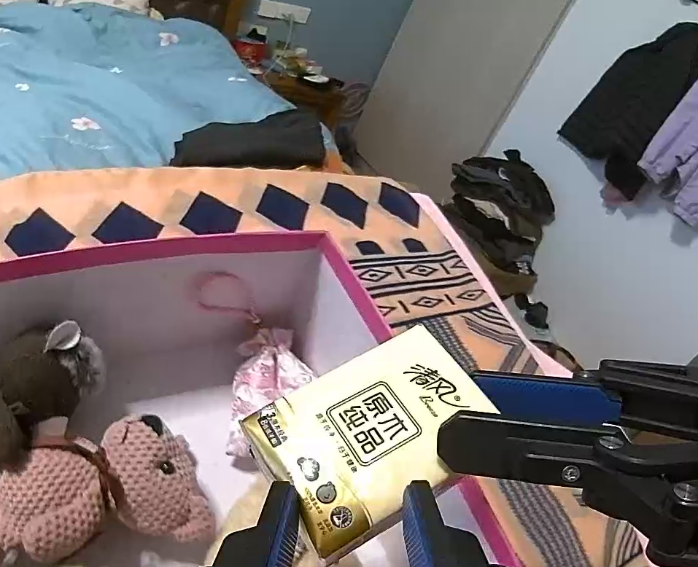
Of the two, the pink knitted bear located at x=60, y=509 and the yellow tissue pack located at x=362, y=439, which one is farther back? The pink knitted bear
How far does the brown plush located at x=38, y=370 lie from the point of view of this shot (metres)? 0.19m
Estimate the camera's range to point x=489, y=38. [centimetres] 171cm
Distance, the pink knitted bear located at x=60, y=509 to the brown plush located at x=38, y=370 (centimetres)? 7cm
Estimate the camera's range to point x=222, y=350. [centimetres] 32cm
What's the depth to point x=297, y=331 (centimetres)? 32cm
